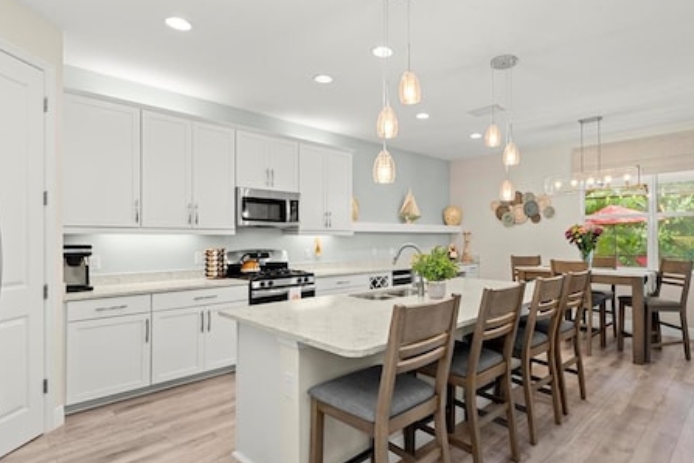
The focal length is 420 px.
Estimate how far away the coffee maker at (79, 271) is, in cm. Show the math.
Endpoints: (77, 244), (77, 292)
Actual size ≈ 36.7 cm
Apparent size = 292 − 244 = 48 px
Depth = focal length × actual size ÷ apparent size = 420 × 36.7 ÷ 48 = 321.1 cm
